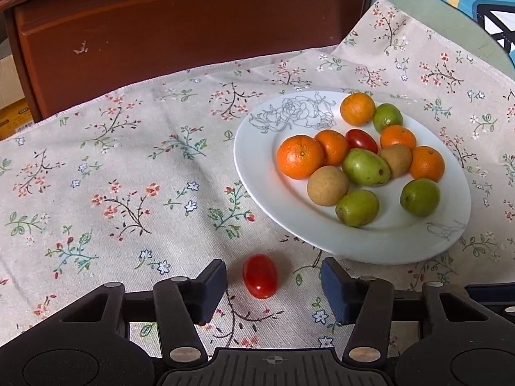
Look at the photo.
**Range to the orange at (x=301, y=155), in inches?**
8.4 inches

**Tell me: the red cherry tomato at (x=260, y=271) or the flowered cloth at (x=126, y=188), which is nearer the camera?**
the red cherry tomato

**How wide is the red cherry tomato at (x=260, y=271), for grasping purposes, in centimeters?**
1.9 centimeters

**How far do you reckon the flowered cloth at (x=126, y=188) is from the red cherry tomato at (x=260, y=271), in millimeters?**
124 millimeters

